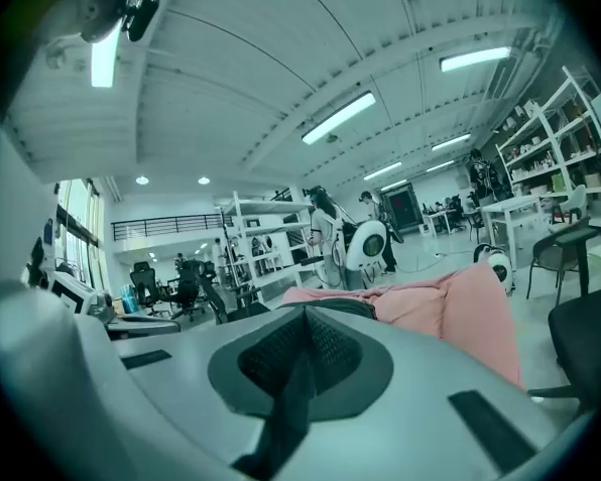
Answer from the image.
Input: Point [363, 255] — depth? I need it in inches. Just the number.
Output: 42.7
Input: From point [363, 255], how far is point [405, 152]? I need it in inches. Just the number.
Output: 183.3
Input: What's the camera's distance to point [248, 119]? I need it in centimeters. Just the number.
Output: 177.1
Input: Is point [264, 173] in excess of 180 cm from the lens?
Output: Yes.
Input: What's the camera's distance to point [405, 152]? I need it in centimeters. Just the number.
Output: 363.6
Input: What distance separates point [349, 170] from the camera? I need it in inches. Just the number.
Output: 170.4
